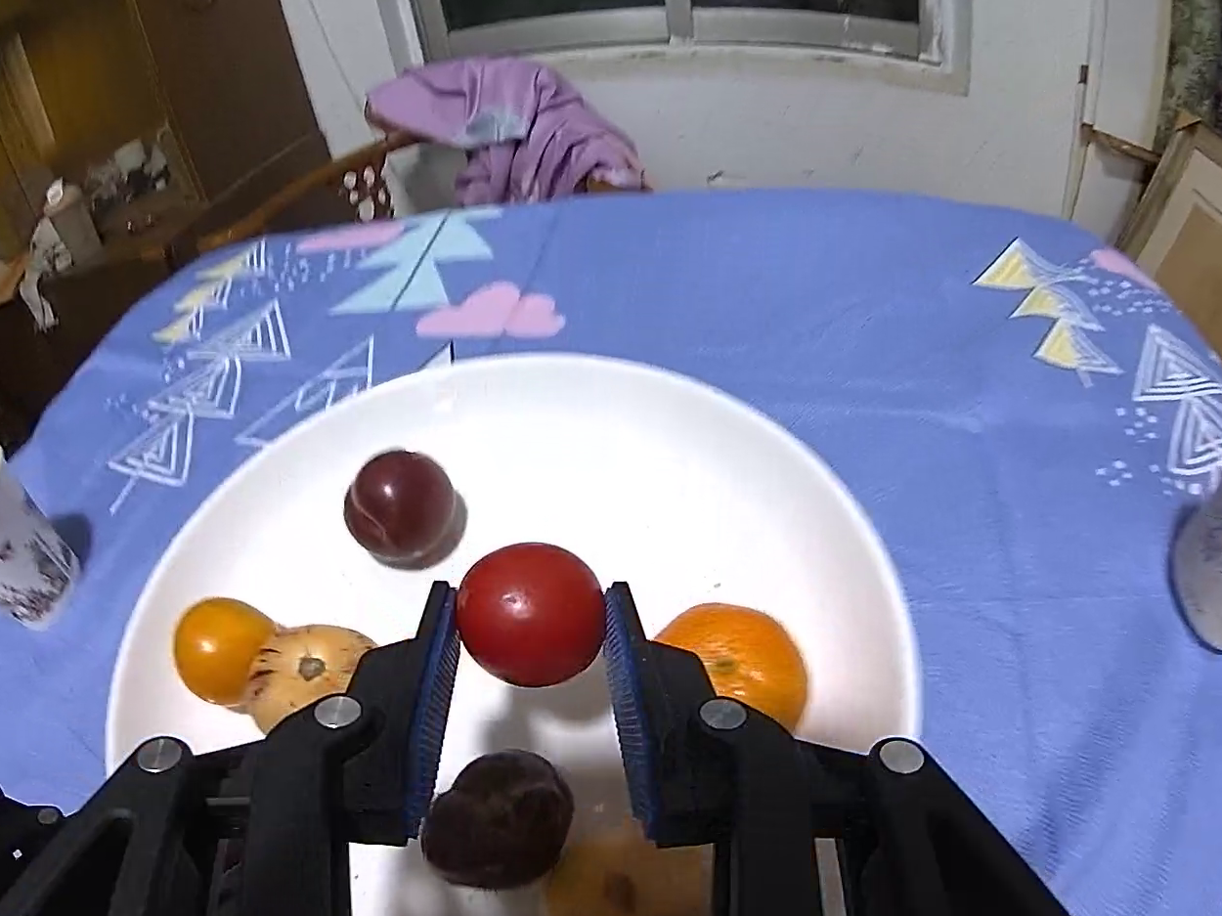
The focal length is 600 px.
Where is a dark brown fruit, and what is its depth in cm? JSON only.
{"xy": [493, 833], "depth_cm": 12.1}
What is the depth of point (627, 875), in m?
0.103
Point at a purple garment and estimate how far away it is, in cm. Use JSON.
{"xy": [531, 136], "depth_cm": 82.4}
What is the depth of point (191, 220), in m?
0.869
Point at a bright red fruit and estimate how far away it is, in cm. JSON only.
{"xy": [531, 608], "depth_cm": 11.1}
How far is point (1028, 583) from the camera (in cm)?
16.6
